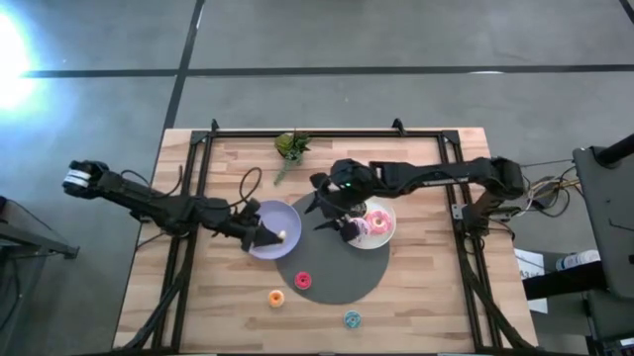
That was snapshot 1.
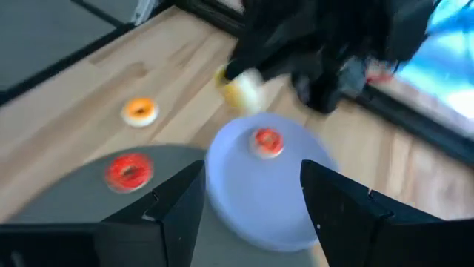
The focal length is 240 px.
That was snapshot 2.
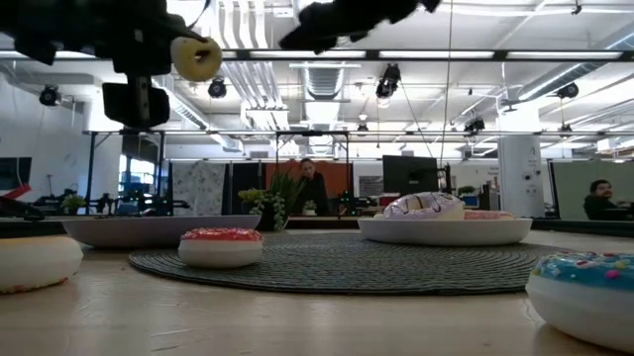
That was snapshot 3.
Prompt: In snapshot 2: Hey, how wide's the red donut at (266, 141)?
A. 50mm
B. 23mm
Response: A.

